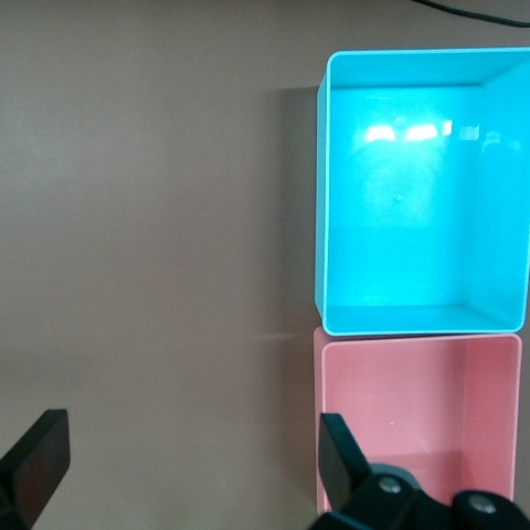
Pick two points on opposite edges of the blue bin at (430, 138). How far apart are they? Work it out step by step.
Real size ≈ 31.8 cm
Edges: (429, 333), (433, 50)
Size in the image = sqrt((433 - 429)^2 + (333 - 50)^2) = 283 px
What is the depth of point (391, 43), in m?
0.55
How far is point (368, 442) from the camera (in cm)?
63.2
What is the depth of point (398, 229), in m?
0.59
